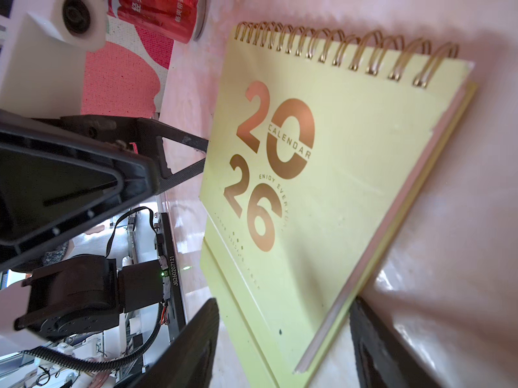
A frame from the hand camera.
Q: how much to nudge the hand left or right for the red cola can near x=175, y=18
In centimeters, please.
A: 10.7 to the left
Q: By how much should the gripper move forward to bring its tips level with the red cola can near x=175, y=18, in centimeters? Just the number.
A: 19.7
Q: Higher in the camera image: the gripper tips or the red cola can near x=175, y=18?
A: the red cola can near x=175, y=18
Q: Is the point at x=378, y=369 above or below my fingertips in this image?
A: below
